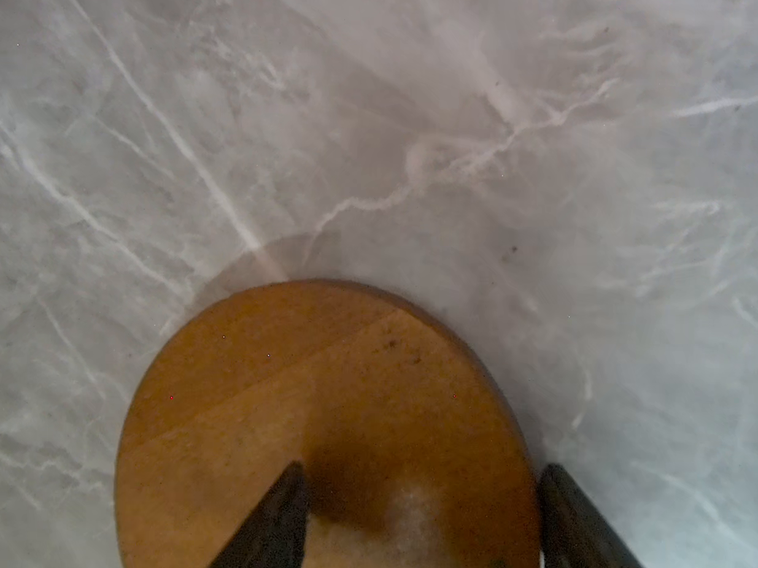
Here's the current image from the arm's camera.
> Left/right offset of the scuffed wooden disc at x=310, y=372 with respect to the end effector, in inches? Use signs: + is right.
-1.0
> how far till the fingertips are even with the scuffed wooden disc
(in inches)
0.5
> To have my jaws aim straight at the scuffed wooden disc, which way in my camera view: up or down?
up
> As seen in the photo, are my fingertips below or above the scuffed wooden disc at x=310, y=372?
below
